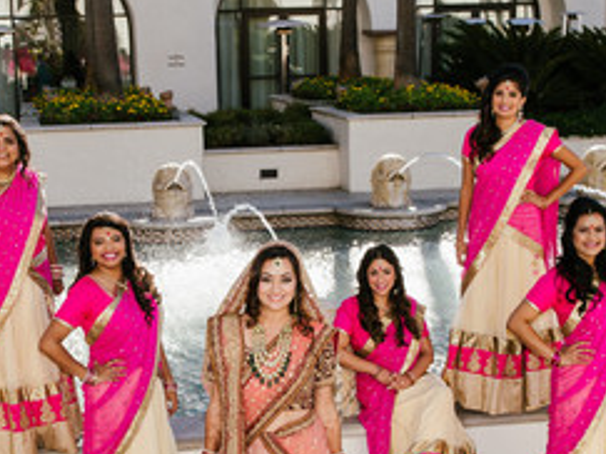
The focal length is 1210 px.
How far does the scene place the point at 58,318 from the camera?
511cm

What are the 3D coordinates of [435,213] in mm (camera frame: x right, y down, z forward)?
(1606, -161, 14830)

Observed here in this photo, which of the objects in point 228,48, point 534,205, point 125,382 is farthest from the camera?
point 228,48

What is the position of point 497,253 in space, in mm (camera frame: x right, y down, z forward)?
(1060, 145, 6642)

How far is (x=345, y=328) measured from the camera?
5707 millimetres

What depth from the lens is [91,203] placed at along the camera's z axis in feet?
55.3

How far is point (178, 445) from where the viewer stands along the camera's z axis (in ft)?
19.2

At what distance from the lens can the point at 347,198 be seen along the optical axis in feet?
54.0

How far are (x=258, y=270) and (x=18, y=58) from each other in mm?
24136

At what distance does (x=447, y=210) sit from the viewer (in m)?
15.4

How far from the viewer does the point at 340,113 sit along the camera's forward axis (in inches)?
717

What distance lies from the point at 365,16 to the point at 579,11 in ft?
16.4

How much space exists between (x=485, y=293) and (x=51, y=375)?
2.40 m

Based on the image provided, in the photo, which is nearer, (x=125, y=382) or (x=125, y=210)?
(x=125, y=382)

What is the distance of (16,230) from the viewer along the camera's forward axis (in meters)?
5.74

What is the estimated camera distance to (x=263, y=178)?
1786 centimetres

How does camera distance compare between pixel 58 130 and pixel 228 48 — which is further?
pixel 228 48

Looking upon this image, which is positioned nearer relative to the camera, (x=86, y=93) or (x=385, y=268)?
(x=385, y=268)

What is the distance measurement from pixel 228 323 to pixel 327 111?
1471 centimetres

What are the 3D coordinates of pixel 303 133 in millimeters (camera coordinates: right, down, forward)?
(-4, -1411, 18508)

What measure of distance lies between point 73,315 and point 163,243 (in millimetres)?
8761

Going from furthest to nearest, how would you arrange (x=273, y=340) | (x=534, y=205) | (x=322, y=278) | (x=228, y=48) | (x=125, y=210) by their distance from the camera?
(x=228, y=48), (x=125, y=210), (x=322, y=278), (x=534, y=205), (x=273, y=340)

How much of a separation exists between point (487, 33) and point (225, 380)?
18644 millimetres
